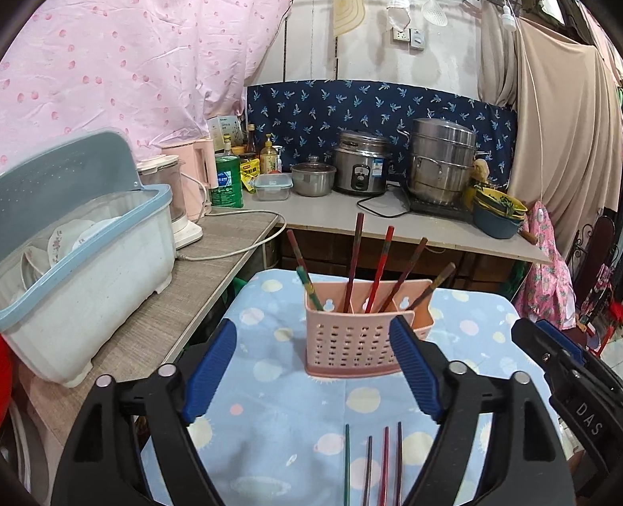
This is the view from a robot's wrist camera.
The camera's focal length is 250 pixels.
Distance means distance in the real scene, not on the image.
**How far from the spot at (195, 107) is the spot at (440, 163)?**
about 0.954 m

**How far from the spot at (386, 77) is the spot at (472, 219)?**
about 0.841 m

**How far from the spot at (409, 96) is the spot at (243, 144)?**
about 0.891 m

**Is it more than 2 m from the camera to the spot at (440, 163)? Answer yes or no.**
no

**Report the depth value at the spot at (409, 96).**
about 0.932 m

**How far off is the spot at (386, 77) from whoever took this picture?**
about 0.994 m

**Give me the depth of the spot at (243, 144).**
about 1.191 m

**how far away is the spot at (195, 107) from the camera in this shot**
about 0.760 m

